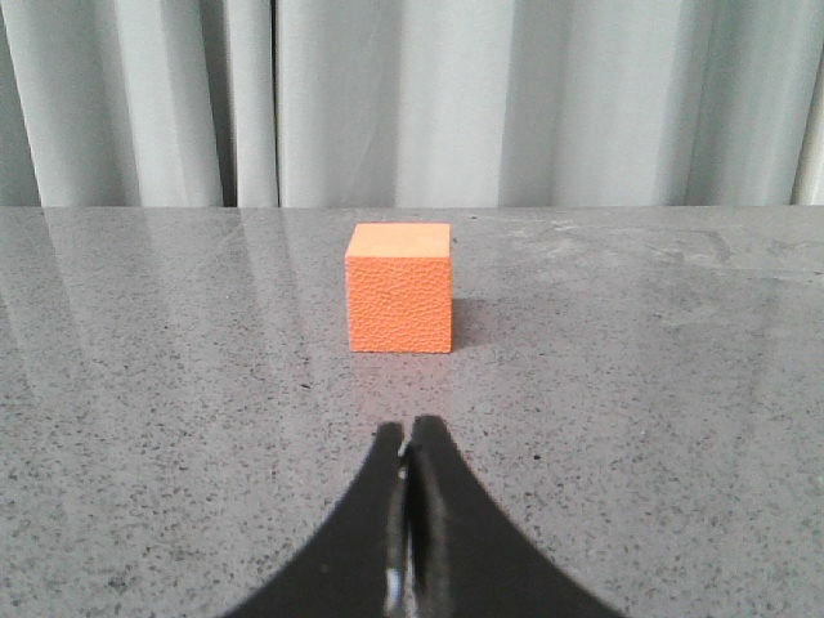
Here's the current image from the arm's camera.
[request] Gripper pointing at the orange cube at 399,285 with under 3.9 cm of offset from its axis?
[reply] nope
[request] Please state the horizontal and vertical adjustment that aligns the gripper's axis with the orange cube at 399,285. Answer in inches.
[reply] left: 0.4 in / down: 2.0 in
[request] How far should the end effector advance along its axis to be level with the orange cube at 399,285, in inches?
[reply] 9.4 in
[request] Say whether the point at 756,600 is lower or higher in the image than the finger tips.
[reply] lower
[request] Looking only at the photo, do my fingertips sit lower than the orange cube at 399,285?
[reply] yep
